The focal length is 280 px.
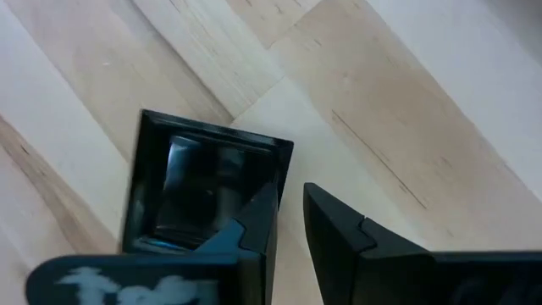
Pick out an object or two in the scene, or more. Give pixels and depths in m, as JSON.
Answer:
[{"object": "square black mini plate", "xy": [203, 183], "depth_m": 0.128}]

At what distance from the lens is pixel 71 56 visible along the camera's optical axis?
140 mm

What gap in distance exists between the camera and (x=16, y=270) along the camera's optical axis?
0.505 feet

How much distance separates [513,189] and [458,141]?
0.092ft

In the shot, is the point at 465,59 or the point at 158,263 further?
the point at 465,59

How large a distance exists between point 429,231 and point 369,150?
42 mm

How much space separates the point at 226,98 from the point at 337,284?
89mm

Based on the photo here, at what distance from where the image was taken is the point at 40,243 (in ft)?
0.49

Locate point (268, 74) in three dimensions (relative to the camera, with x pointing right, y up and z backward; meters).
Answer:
(-0.001, 0.034, -0.122)

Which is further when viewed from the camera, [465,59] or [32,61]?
[32,61]

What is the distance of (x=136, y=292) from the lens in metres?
0.04

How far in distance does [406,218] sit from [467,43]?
0.243 ft

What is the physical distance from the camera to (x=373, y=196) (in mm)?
118

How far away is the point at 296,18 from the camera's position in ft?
0.39

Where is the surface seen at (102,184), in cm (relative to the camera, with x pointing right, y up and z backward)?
(-8.6, -1.7, -14.1)

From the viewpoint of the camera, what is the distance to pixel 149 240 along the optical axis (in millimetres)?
132

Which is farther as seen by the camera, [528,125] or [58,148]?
[58,148]

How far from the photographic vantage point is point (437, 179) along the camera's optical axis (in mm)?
113
